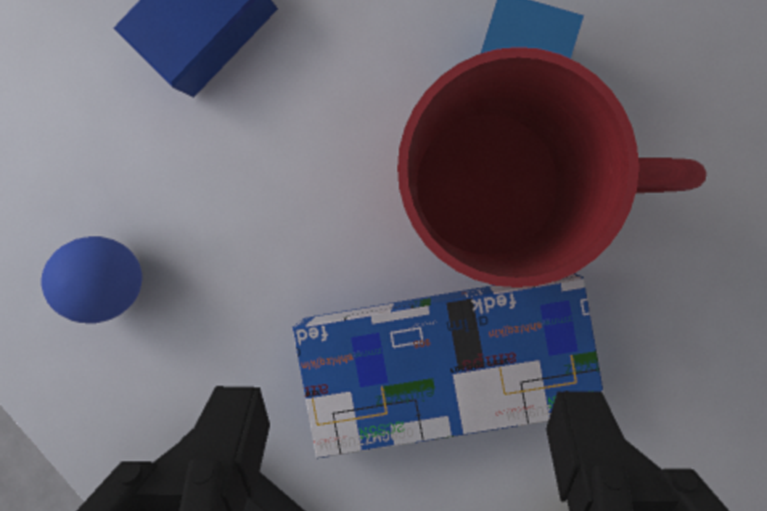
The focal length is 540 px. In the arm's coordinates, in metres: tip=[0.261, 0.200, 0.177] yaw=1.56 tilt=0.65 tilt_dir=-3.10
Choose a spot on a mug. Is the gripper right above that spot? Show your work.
Mug: at (525, 167)
Where the gripper would land, going straight down: (419, 324)
Gap right in the image: about 0.048 m
Gap up in the image: about 0.071 m
Image right, in the arm's axes = (cos(yaw), sin(yaw)) = (cos(1.56), sin(1.56)) = (0.011, 1.000)
Image up, in the arm's axes = (-sin(yaw), cos(yaw)) = (-1.000, 0.011)
Move = gap right * image right + gap up * image up = 0.048 * (0.011, 1.000) + 0.071 * (-1.000, 0.011) = (-0.070, 0.049) m
New position = tip + move = (0.261, 0.200) + (-0.070, 0.049) = (0.191, 0.249) m
Distance to move = sqrt((-0.070)^2 + 0.049^2) = 0.085 m
Lined up (within 0.02 m)? 0.085 >= 0.02, so no
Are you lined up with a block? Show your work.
Block: at (531, 26)
Where the gripper would land, going straight down: (419, 324)
Gap right in the image: about 0.045 m
Gap up in the image: about 0.125 m
Image right, in the arm's axes = (cos(yaw), sin(yaw)) = (cos(1.56), sin(1.56)) = (0.011, 1.000)
Image up, in the arm's axes = (-sin(yaw), cos(yaw)) = (-1.000, 0.011)
Move = gap right * image right + gap up * image up = 0.045 * (0.011, 1.000) + 0.125 * (-1.000, 0.011) = (-0.125, 0.046) m
New position = tip + move = (0.261, 0.200) + (-0.125, 0.046) = (0.136, 0.246) m
Distance to move = sqrt((-0.125)^2 + 0.046^2) = 0.133 m
Lined up (within 0.02 m)? 0.133 >= 0.02, so no
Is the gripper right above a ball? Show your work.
Ball: at (92, 280)
Where the gripper would land, going straight down: (419, 324)
Gap right in the image: about -0.139 m
Gap up in the image: about 0.018 m
Image right, in the arm's axes = (cos(yaw), sin(yaw)) = (cos(1.56), sin(1.56)) = (0.011, 1.000)
Image up, in the arm's axes = (-sin(yaw), cos(yaw)) = (-1.000, 0.011)
Move = gap right * image right + gap up * image up = -0.139 * (0.011, 1.000) + 0.018 * (-1.000, 0.011) = (-0.020, -0.139) m
New position = tip + move = (0.261, 0.200) + (-0.020, -0.139) = (0.241, 0.061) m
Distance to move = sqrt((-0.020)^2 + (-0.139)^2) = 0.140 m
Lined up (within 0.02 m)? 0.140 >= 0.02, so no
